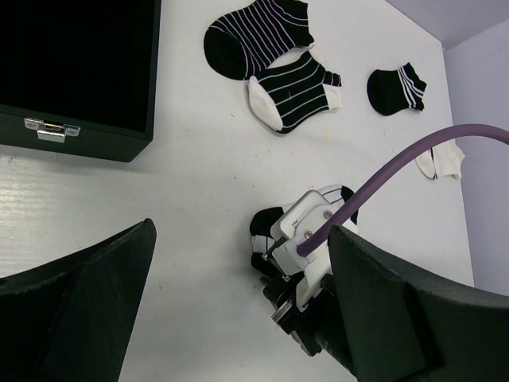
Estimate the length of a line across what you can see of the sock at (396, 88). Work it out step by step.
Physical span ≈ 7.8 cm
Endpoints: (394, 70), (400, 110)
Span in pixels = √((400 − 394)² + (110 − 70)²) = 40 px
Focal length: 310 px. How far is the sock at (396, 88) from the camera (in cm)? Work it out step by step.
Distance = focal length × physical span ÷ span in pixels = 310 × 7.8 ÷ 40 = 60.5 cm
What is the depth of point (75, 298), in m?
0.084
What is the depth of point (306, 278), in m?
0.197
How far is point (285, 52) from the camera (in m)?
0.437
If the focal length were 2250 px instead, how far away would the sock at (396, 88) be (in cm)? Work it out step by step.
Distance = focal length × physical span ÷ span in pixels = 2250 × 7.8 ÷ 40 = 438.8 cm
